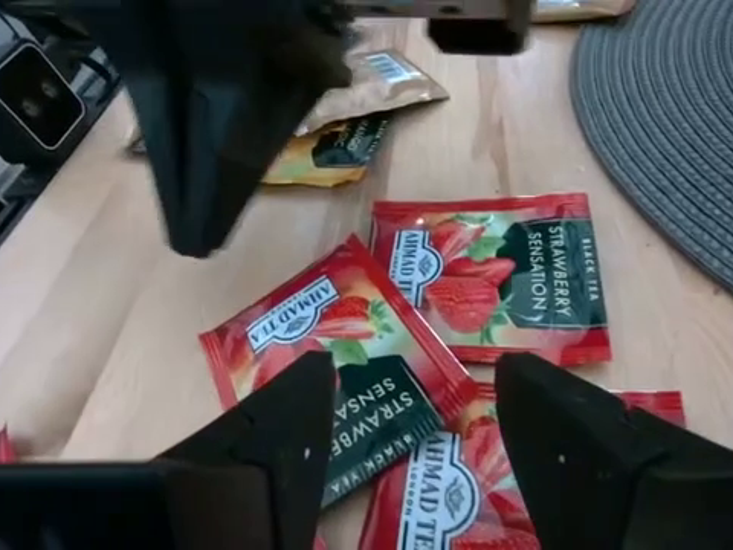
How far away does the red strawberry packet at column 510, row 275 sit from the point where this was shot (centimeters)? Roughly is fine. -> It's about 16 cm away.
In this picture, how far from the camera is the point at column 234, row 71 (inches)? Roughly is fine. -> 5 in or so.
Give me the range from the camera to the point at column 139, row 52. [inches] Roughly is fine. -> Close to 6 in.
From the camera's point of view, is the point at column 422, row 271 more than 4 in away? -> Yes.
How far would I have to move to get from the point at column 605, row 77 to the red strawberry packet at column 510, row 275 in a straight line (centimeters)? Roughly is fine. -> Just about 12 cm.
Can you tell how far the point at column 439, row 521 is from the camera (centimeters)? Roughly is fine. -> Close to 12 cm.
